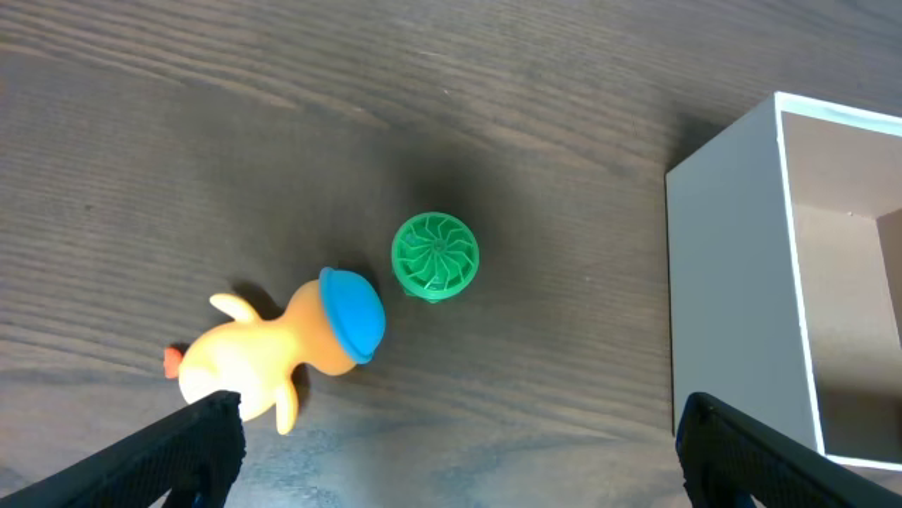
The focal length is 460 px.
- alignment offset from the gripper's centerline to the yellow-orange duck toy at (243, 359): 0.100 metres left; 0.068 metres down
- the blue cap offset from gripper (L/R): 0.049 metres left
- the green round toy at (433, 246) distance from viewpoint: 0.266 metres
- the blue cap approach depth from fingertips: 0.126 metres
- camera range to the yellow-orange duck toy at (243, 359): 0.217 metres
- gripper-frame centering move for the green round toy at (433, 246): 0.011 metres left; 0.041 metres down
